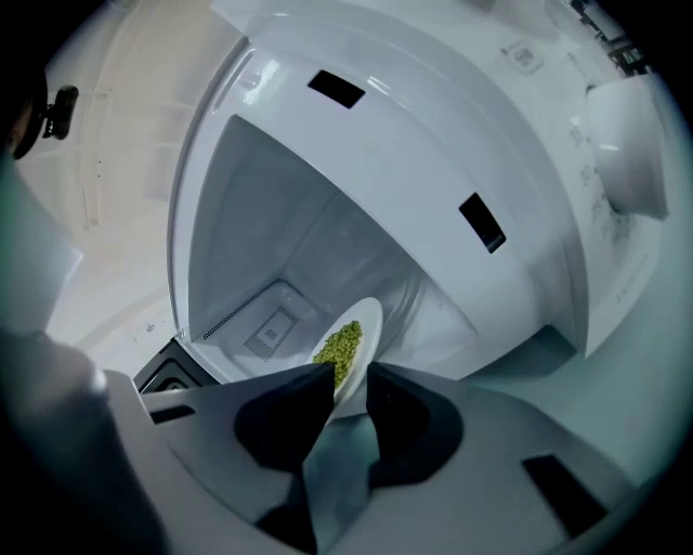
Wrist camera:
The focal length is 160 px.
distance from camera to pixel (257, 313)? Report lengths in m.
around 0.309 m
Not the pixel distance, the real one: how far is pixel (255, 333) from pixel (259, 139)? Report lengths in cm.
around 30.9 cm
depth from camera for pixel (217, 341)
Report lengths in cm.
around 20.8 cm
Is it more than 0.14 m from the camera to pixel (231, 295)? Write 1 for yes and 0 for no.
1
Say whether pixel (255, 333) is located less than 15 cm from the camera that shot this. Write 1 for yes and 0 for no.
0
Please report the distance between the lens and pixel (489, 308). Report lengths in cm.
around 6.7 cm
